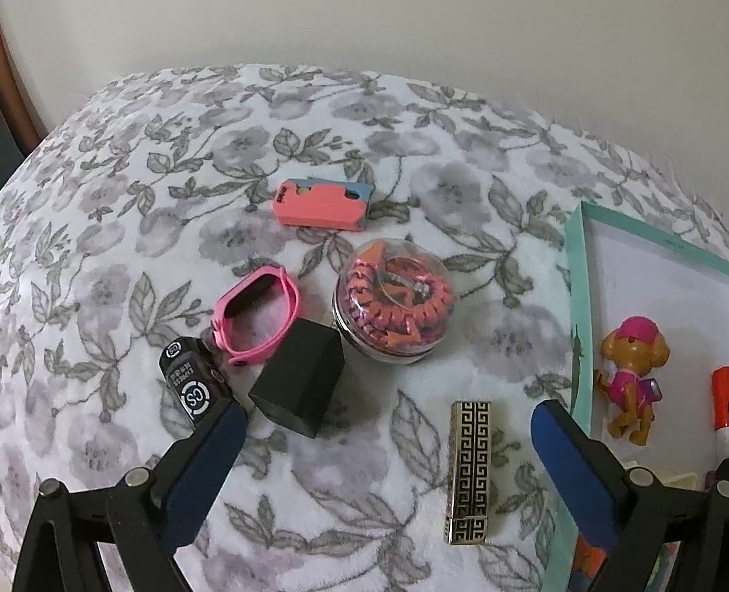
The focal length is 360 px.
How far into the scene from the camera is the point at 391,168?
28.9 centimetres

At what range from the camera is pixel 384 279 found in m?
0.190

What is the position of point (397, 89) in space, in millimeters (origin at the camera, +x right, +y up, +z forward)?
(36, 244, 365)

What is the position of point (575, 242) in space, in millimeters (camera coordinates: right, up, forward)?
(157, 41, 230)

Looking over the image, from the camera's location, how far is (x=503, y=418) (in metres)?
0.189

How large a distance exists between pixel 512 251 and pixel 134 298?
11.53 inches

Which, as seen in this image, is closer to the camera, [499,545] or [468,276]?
[499,545]

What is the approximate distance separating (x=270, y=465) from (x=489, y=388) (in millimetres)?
136

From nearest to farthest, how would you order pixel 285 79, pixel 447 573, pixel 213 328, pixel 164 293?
pixel 447 573, pixel 213 328, pixel 164 293, pixel 285 79

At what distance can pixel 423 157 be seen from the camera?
0.964ft

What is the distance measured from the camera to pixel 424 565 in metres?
0.149

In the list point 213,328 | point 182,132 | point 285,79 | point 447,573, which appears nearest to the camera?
point 447,573

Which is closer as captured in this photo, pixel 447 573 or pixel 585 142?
pixel 447 573

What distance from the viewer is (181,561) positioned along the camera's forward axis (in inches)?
5.73

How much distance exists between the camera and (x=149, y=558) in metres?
0.042

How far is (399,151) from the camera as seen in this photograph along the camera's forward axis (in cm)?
30.4

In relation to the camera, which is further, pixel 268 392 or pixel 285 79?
pixel 285 79

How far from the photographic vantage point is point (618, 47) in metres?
0.249

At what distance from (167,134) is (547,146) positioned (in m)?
0.432

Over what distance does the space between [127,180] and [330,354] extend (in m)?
0.315

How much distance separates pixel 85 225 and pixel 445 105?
40.9cm

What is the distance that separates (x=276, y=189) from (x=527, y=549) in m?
0.317

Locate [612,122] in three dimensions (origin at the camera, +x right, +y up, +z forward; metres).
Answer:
(0.303, 0.220, 0.322)
